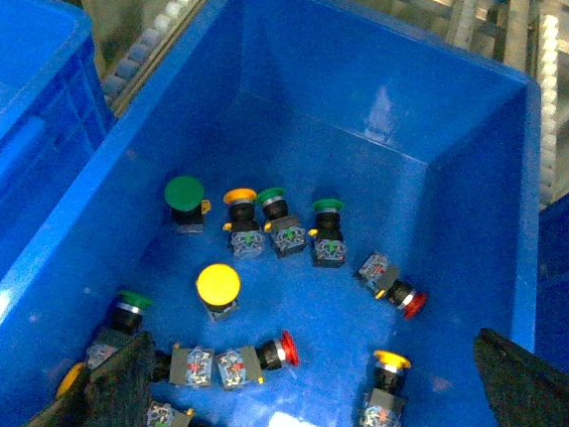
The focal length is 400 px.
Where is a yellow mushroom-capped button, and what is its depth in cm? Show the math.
Position in the image: (217, 285)
Opposite edges: (201, 300), (239, 276)
Size in the image = √((239 − 201)² + (300 − 276)²) = 45 px
True size ≈ 3.8 cm
Depth = focal length × true size / size in the image = 400 × 3.8 / 45 = 33.8 cm
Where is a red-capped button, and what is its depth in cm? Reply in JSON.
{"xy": [290, 348], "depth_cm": 35.9}
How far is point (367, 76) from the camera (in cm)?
45.6
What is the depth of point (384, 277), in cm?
40.8
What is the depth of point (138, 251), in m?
0.370
